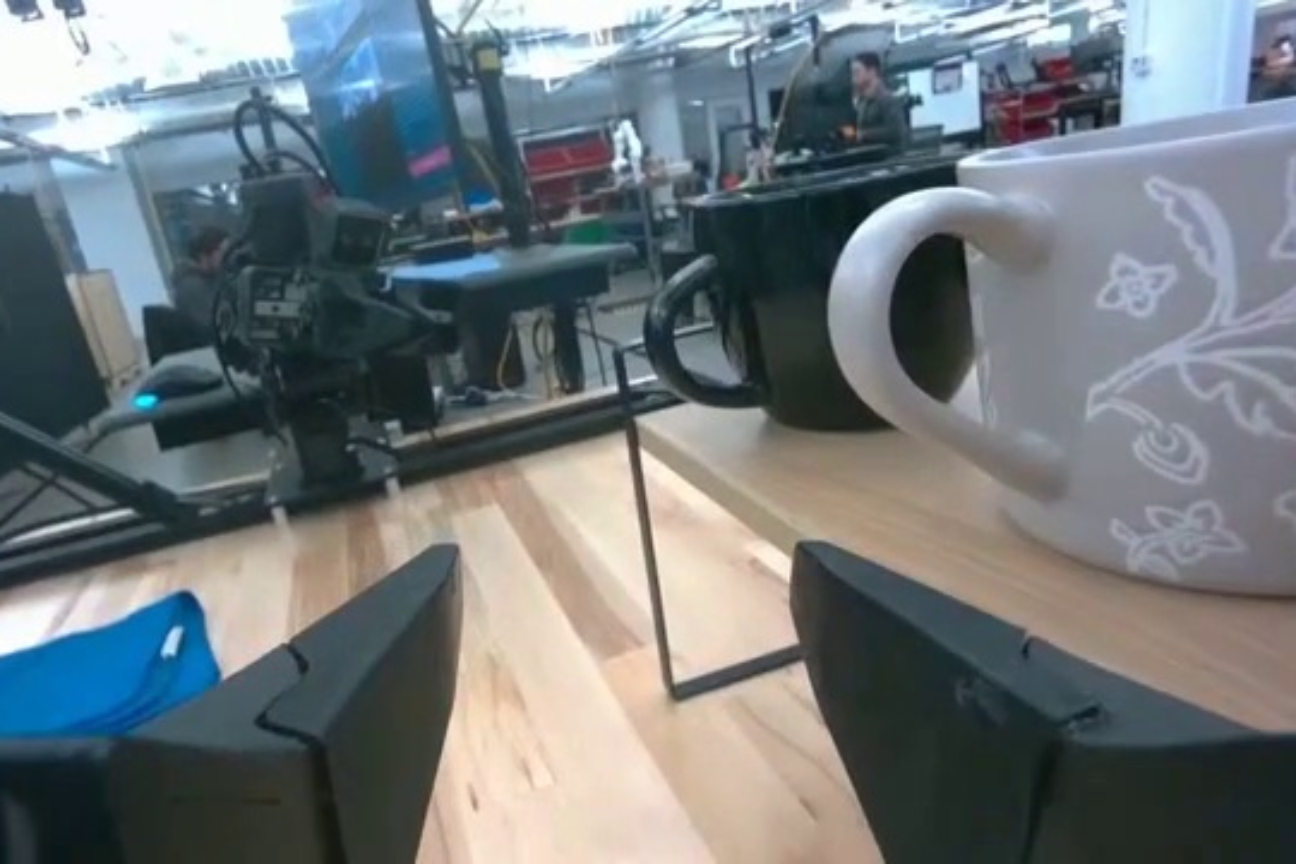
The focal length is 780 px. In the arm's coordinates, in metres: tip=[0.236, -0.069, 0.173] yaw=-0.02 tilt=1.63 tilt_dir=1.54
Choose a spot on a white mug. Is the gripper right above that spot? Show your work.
White mug: at (1150, 361)
Going straight down, the gripper lands: below the picture
Offset right in the picture: about 0.106 m
Offset up in the picture: about 0.047 m
Picture right, in the arm's axes = (cos(yaw), sin(yaw)) = (cos(-0.02), sin(-0.02)) = (1.000, -0.020)
Picture up, in the arm's axes = (-sin(yaw), cos(yaw)) = (0.020, 1.000)
Move = offset right * picture right + offset up * picture up = 0.106 * (1.000, -0.020) + 0.047 * (0.020, 1.000) = (0.107, 0.045) m
New position = tip + move = (0.236, -0.069) + (0.107, 0.045) = (0.343, -0.024) m
Distance to move = sqrt(0.107^2 + 0.045^2) = 0.116 m
Lined up (within 0.02 m)? 0.116 >= 0.02, so no
